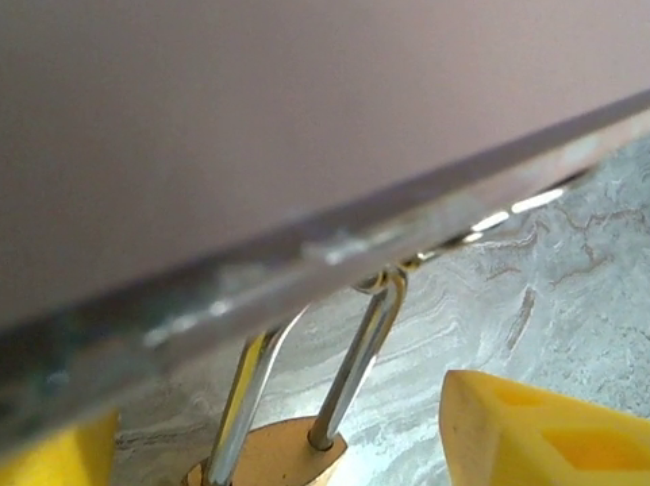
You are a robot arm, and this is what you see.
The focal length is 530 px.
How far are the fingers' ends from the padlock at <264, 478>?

0.5 in

